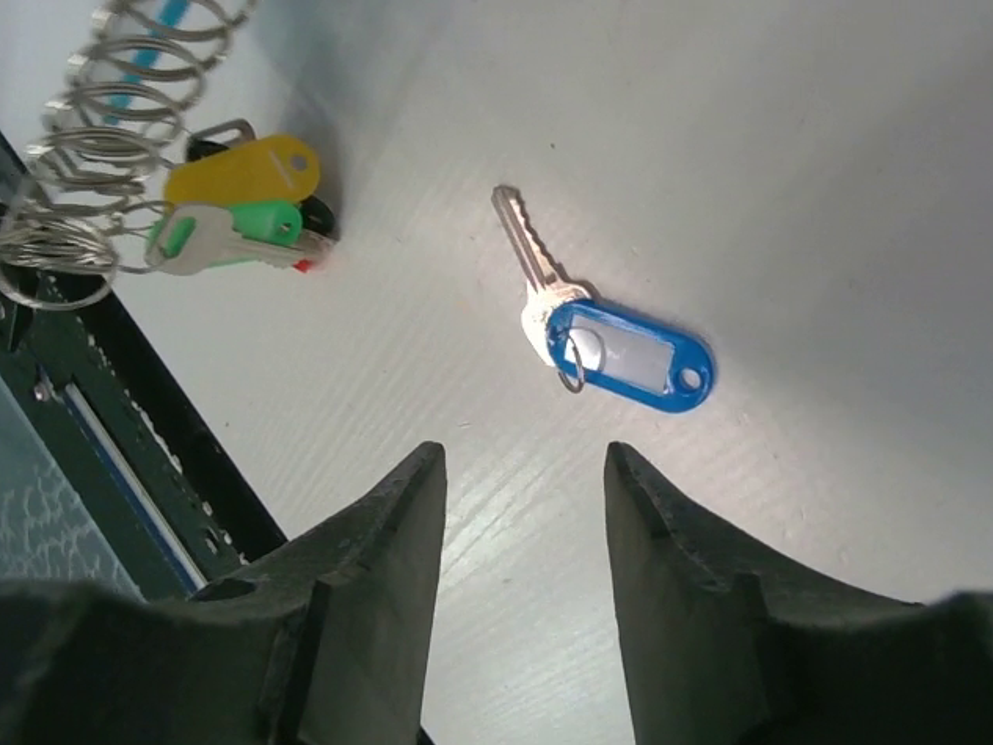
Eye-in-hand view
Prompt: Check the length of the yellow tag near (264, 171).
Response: About 1.7 inches

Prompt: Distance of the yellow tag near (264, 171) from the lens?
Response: About 8.2 inches

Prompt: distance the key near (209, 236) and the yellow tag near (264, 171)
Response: About 1.1 inches

